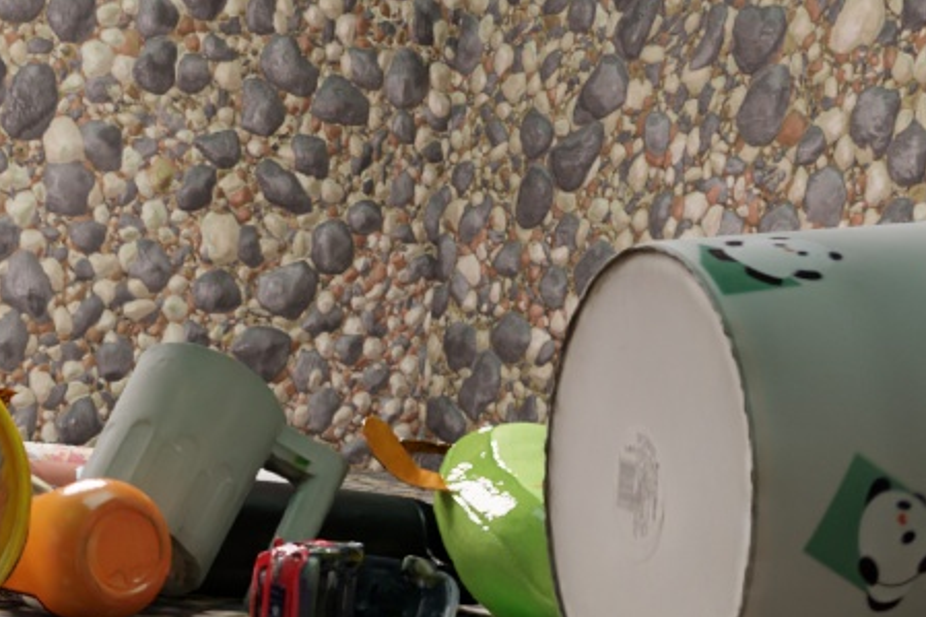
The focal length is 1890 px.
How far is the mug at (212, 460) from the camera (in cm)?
95.7
